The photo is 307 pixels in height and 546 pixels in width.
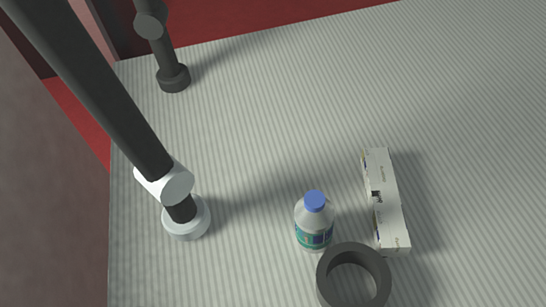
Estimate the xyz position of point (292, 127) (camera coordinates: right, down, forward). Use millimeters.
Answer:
(39, -52, 780)

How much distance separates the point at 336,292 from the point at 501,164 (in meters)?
0.381

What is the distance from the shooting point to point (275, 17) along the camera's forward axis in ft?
8.438

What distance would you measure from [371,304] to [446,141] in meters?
0.365

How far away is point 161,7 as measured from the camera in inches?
29.34

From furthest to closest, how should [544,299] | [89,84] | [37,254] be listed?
1. [37,254]
2. [544,299]
3. [89,84]

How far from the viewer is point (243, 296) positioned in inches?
23.02

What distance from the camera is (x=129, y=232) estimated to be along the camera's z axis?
666 mm

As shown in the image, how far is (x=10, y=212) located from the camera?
713mm

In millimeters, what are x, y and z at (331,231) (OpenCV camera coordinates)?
(87, 116, 579)

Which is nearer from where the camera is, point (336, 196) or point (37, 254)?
point (336, 196)

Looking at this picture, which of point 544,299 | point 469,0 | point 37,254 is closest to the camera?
point 544,299

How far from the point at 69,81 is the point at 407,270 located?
51.9 centimetres

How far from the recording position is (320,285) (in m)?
0.538

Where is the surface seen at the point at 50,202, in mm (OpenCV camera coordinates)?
(-498, 110, 866)

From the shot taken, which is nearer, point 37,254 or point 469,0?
point 37,254

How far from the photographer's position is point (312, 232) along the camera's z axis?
55.5 centimetres

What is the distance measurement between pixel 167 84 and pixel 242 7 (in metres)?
2.028

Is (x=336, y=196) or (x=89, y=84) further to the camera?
(x=336, y=196)

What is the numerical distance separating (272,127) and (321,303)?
1.178 feet

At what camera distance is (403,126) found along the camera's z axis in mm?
759

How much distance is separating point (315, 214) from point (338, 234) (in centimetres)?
11.4

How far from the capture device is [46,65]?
2300 mm
